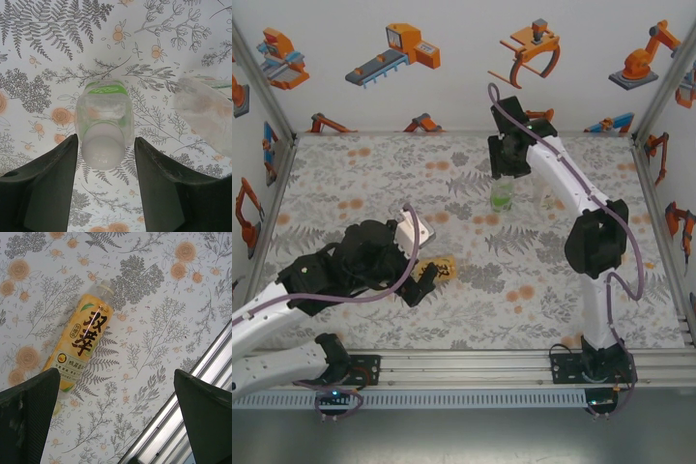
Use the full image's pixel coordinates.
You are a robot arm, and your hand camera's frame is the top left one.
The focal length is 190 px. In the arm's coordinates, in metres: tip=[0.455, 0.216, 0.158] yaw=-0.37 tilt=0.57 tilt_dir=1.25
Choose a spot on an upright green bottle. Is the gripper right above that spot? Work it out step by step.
Upright green bottle: at (105, 104)
Spot straight below the gripper: (106, 139)
Gap right in the image ≈ -0.002 m
Gap up in the image ≈ 0.024 m
Image right, in the arm's axes = (cos(yaw), sin(yaw)) = (cos(-0.37), sin(-0.37)) = (0.932, -0.362)
Image up, in the arm's axes = (-sin(yaw), cos(yaw)) = (0.362, 0.932)
Move = gap right × image right + gap up × image up = -0.002 × (0.932, -0.362) + 0.024 × (0.362, 0.932) = (0.007, 0.023) m
New position = tip + move = (0.455, 0.216) + (0.007, 0.023) = (0.462, 0.239) m
Length of the move = √(0.007² + 0.023²) = 0.024 m
Lined up (within 0.02 m)? 0.024 ≥ 0.02, so no
